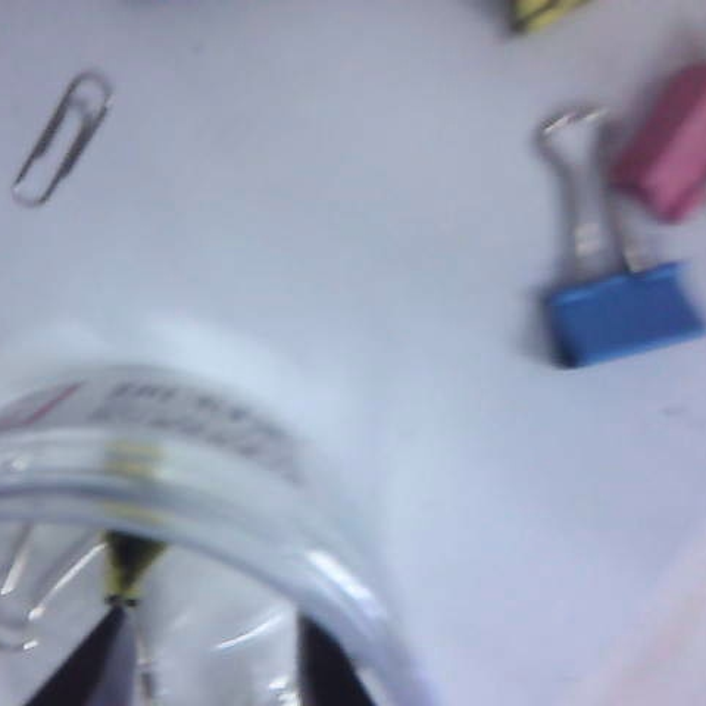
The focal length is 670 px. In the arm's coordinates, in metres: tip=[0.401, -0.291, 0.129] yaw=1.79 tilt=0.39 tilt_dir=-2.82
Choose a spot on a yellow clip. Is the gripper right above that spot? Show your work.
Yellow clip: at (131, 567)
Spot straight below the gripper: (242, 526)
Error right in the picture ~ -0.023 m
Error up in the picture ~ -0.011 m
Picture right, in the arm's axes = (cos(yaw), sin(yaw)) = (cos(1.79), sin(1.79)) = (-0.217, 0.976)
Picture up, in the arm's axes = (-sin(yaw), cos(yaw)) = (-0.976, -0.217)
Move = error right * picture right + error up * picture up = -0.023 * (-0.217, 0.976) + (-0.011) * (-0.976, -0.217) = (0.016, -0.020) m
Goal = tip + move = (0.401, -0.291) + (0.016, -0.020) = (0.417, -0.311) m
Length of the move = sqrt(0.016**2 + (-0.020)**2) = 0.026 m
Lined up (within 0.02 m)? 0.026 >= 0.02, so no
